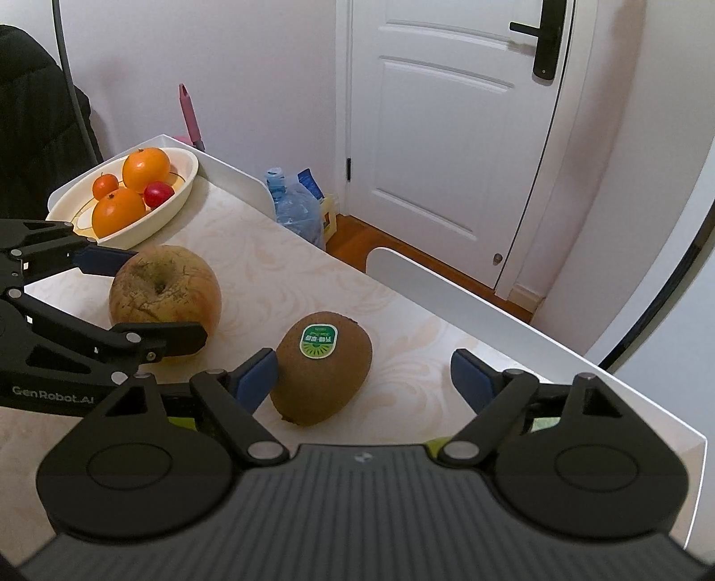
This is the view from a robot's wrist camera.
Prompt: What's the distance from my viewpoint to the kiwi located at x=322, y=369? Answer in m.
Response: Approximately 0.153m.

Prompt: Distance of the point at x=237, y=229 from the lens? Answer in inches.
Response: Approximately 11.1in.

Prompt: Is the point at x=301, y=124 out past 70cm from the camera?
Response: Yes.

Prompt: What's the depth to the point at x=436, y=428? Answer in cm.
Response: Approximately 16.6cm.

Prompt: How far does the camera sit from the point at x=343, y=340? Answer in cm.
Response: Approximately 16.4cm.

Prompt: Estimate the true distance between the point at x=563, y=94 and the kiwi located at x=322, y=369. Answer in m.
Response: Approximately 0.958m.

